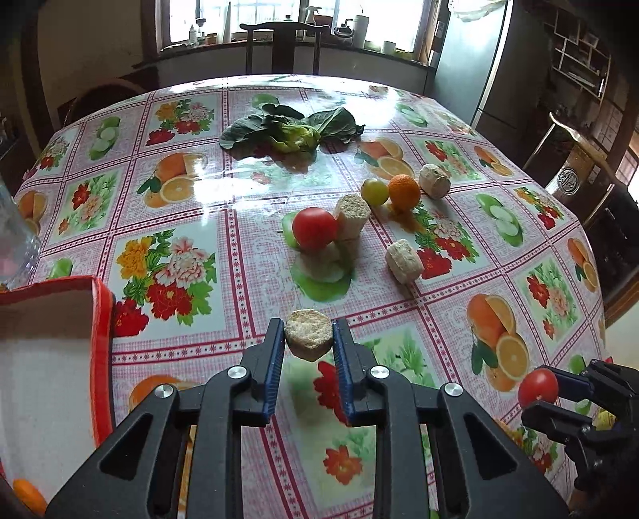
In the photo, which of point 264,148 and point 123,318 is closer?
point 123,318

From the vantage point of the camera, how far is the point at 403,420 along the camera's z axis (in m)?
0.056

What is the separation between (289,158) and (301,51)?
1251mm

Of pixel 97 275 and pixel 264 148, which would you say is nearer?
pixel 97 275

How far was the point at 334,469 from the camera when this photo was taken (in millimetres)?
99

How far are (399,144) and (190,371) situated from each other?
354mm

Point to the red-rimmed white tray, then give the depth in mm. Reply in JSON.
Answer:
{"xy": [102, 319], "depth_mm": 111}

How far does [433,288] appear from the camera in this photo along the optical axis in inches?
7.04

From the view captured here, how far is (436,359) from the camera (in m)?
0.144

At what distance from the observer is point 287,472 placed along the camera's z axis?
97mm

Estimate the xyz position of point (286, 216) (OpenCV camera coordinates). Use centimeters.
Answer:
(-1.8, -3.8, 20.7)

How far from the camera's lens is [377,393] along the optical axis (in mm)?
73

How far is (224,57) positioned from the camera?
3.082 ft

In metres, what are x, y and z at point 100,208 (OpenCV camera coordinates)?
(-0.229, -0.059, 0.196)

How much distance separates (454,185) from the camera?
27.4 cm

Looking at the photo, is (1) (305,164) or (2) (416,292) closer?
(2) (416,292)

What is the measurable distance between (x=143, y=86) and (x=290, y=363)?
64.95 inches

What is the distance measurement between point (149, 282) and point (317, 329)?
131 millimetres
